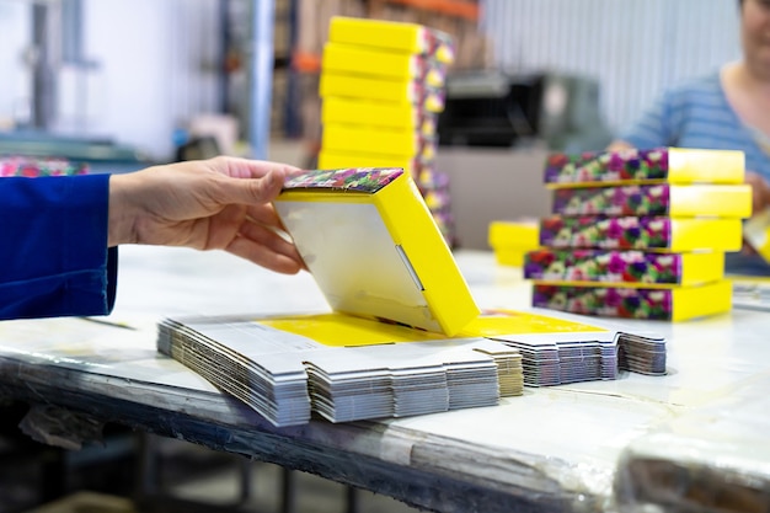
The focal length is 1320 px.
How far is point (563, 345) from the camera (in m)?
1.26
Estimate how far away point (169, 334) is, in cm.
136.2
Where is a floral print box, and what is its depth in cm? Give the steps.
Location: (640, 233)
Edge pixels: (539, 230), (741, 235)
Size in pixels = sqrt((741 - 539)^2 + (235 - 230)^2) = 202 px
True size: about 25.6 cm
Depth = focal length * true size / size in pixels = 1320 * 25.6 / 202 = 167.3 cm
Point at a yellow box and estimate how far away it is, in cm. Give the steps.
Location: (377, 247)
Edge pixels: (290, 176), (465, 324)
Size in pixels = sqrt((465 - 290)^2 + (324 - 176)^2) = 229 px
True size: about 22.4 cm
Depth = focal length * true size / size in pixels = 1320 * 22.4 / 229 = 129.1 cm
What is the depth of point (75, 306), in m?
1.38
